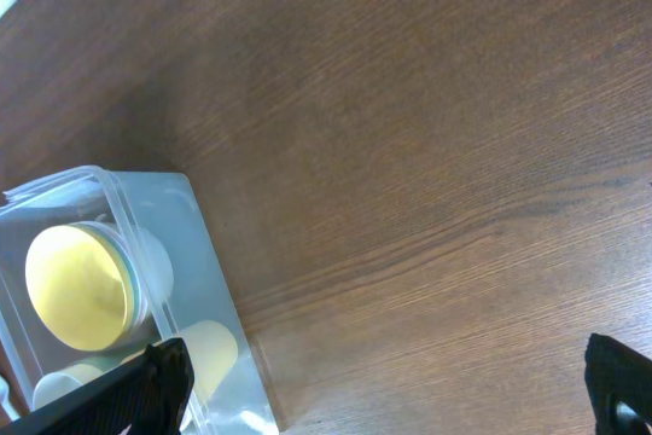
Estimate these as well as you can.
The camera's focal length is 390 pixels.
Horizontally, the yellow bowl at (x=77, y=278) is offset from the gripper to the left.
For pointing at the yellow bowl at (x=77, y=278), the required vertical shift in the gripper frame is down.
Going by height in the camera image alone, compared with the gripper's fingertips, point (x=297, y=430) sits lower.
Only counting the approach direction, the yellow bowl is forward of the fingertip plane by 227mm.
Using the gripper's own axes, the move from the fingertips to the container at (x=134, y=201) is 195mm to the left, 46mm down and 212mm forward.
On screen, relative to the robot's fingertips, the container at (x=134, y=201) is higher.
